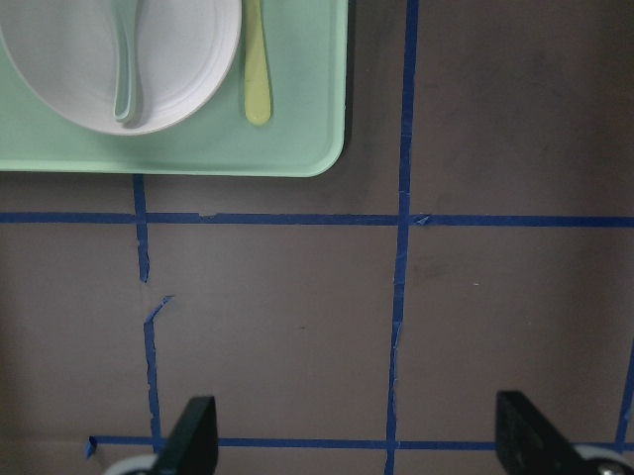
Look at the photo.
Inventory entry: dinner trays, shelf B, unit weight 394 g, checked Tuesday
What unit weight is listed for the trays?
The listed unit weight is 394 g.
quick q: the spot at pixel column 118, row 395 farther from cam than the spot seen at column 256, row 59? Yes or no?
yes
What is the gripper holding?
The gripper isn't holding anything.
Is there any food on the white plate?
No food can be seen on the part of the plate in view.
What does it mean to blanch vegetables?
Boil briefly, then cool in ice water
How far would I have to move to get from the spot seen at column 256, row 59 to the spot at pixel column 109, row 257 in a straight line, in mm? No need to be exact.
229
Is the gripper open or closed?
Open
